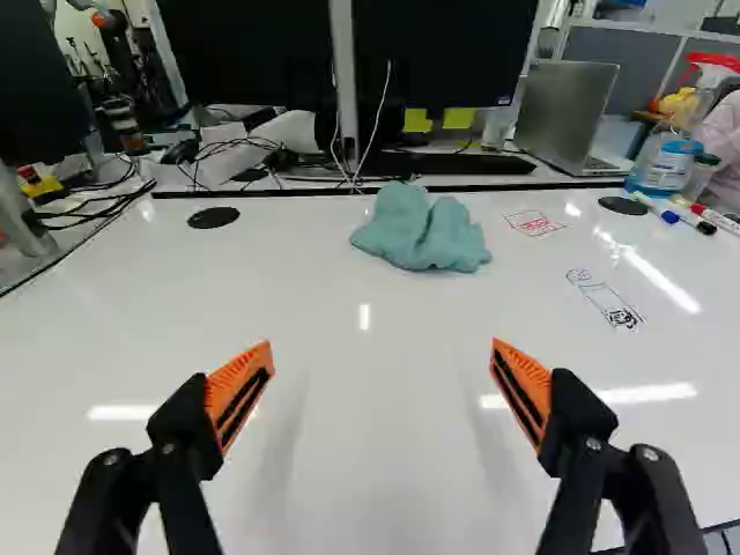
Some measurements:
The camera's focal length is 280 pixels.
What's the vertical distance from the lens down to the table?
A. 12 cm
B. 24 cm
B
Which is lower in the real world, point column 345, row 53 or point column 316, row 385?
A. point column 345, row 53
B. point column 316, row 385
B
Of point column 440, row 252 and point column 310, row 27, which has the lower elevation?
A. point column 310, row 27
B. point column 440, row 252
B
